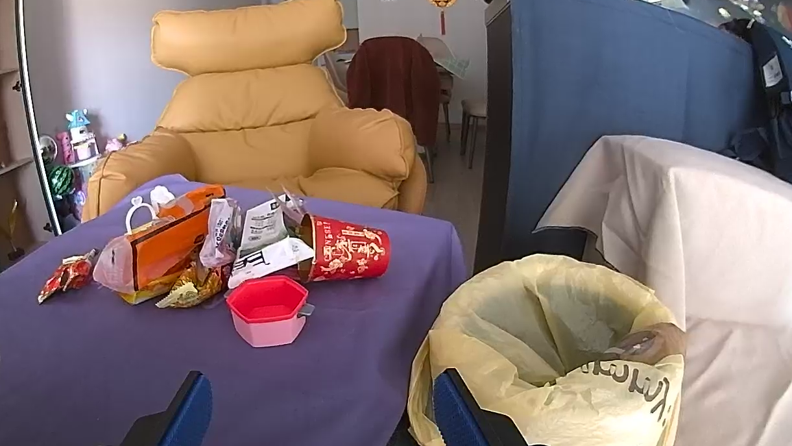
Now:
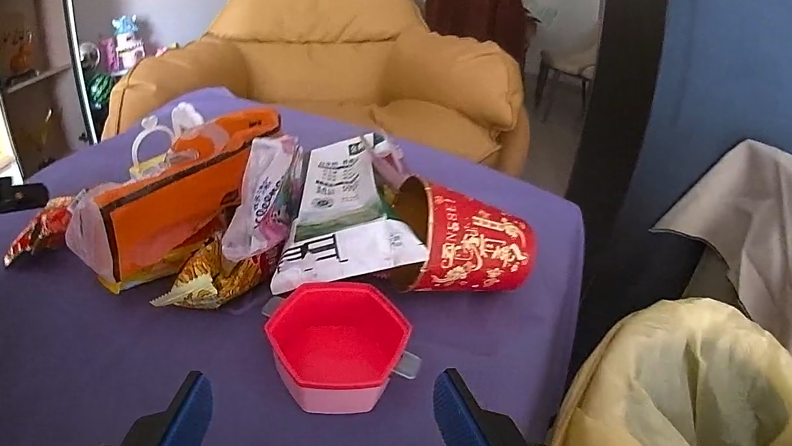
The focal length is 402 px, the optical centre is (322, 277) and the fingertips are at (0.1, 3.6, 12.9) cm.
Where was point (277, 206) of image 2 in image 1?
[228, 241]
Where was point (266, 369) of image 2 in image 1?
[229, 331]
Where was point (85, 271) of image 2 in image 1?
[108, 294]
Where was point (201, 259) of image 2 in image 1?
[185, 276]
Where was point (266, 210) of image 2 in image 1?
[222, 238]
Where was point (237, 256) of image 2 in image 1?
[209, 263]
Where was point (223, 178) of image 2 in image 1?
[194, 227]
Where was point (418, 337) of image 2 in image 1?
[318, 305]
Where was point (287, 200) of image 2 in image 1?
[233, 239]
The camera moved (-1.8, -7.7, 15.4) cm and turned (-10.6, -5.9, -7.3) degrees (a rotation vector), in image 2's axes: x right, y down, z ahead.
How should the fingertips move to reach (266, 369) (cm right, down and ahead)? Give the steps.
Match in image 1: (229, 331)
Lens distortion: small
Corrected for the turn = (229, 331) rotated by (10.6, 5.9, 7.3) degrees = (271, 247)
Disparity in y = 247 − 369 = -122 px
Pixels from centre = 247 − 277 = -30 px
Depth = (focal length × move down − pixels from centre × move ahead) / disparity = (402 × (-7.7) − (-30) × 15.4) / (-122) = (-3095.4 − (-462)) / (-122) = -2633.4 / (-122) = 21.6 cm
Right of the camera ≈ -3.1 cm
Down from the camera ≈ 5.1 cm
From the fingertips = (right, down, depth) − fingertips = (-3.1, 5.1, 21.6) − (0.1, 3.6, 12.9) = (-3.2, 1.5, 8.7) cm
Between the fingers? no
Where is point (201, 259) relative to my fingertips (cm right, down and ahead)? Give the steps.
Match in image 1: (185, 276)
Lens distortion: small
Corrected for the turn = (185, 276) rotated by (10.6, 5.9, 7.3) degrees = (233, 187)
Disparity in y = 187 − 259 = -72 px
Pixels from centre = 187 − 277 = -90 px
Depth = (focal length × move down − pixels from centre × move ahead) / disparity = (402 × (-7.7) − (-90) × 15.4) / (-72) = (-3095.4 − (-1386)) / (-72) = -1709.4 / (-72) = 23.7 cm
Right of the camera ≈ -7.4 cm
Down from the camera ≈ -1.1 cm
From the fingertips = (right, down, depth) − fingertips = (-7.4, -1.1, 23.7) − (0.1, 3.6, 12.9) = (-7.5, -4.7, 10.8) cm
Between the fingers? no
